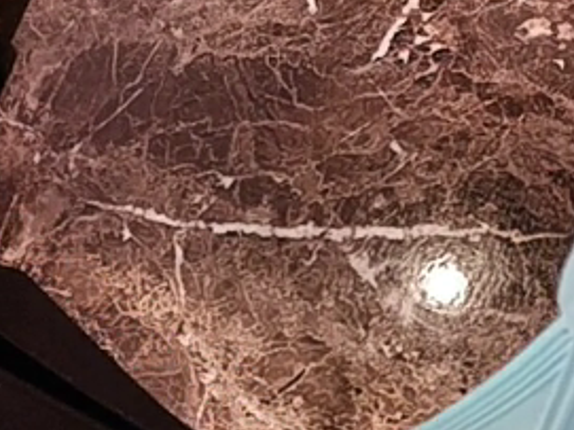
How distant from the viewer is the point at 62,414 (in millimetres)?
107

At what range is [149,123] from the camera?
0.422 metres

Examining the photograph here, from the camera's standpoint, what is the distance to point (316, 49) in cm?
36.8

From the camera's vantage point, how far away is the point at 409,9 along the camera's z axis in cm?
34.4

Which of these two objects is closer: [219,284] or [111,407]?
[111,407]

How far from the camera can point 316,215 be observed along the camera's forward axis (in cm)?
33.3

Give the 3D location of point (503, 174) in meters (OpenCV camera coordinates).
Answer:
(0.088, -0.017, 0.288)

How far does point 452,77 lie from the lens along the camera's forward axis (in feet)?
1.042

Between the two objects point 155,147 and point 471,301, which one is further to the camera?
point 155,147

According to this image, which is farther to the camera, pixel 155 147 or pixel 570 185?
pixel 155 147

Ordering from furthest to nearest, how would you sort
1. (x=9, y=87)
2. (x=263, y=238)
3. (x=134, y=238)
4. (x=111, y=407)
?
(x=9, y=87) > (x=134, y=238) > (x=263, y=238) > (x=111, y=407)

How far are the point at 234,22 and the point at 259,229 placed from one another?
135 millimetres

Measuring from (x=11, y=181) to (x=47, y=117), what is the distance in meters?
0.051

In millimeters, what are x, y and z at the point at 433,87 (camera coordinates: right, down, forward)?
(65, -58, 321)

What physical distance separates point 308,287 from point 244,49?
0.149 meters

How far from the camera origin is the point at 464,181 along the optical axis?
0.296 m

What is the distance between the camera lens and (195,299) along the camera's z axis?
14.03 inches

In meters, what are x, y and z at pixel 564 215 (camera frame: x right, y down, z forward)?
(0.107, -0.001, 0.267)

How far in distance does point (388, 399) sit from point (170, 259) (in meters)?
0.146

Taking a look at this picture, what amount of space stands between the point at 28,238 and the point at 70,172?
5.2cm

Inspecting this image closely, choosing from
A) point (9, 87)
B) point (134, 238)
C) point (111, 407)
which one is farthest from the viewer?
point (9, 87)

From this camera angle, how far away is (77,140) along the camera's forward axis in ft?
1.502

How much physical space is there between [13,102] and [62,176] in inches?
4.46
